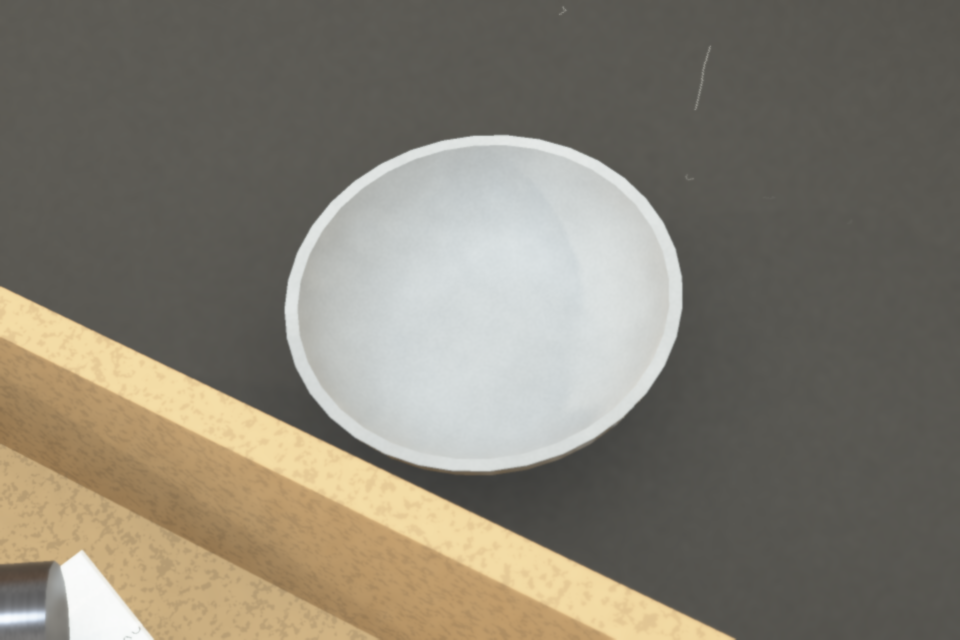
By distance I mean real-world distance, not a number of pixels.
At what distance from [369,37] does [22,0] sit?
10.6 centimetres

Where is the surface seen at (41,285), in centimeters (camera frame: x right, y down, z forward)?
(-11.6, -0.9, 47.3)

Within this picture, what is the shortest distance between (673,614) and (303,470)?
0.078m

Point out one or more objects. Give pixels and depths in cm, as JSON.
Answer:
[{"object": "bowl", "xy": [483, 304], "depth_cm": 45.3}]

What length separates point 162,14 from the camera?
520 mm

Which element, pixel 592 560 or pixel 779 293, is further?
pixel 779 293

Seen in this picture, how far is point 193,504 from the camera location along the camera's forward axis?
0.400 meters

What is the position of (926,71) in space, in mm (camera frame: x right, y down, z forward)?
(121, -67, 486)

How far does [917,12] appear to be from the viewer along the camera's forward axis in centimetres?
49.7

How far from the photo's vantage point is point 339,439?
0.441 m

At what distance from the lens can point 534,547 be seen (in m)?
0.339

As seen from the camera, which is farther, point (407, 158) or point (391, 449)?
point (407, 158)

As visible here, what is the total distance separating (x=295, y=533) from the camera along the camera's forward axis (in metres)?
0.377

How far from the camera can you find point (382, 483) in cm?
34.9

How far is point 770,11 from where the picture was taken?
1.645 ft

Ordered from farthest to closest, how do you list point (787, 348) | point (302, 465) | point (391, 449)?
point (787, 348), point (391, 449), point (302, 465)

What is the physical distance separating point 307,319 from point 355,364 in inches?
0.67

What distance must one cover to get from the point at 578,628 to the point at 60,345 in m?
0.124
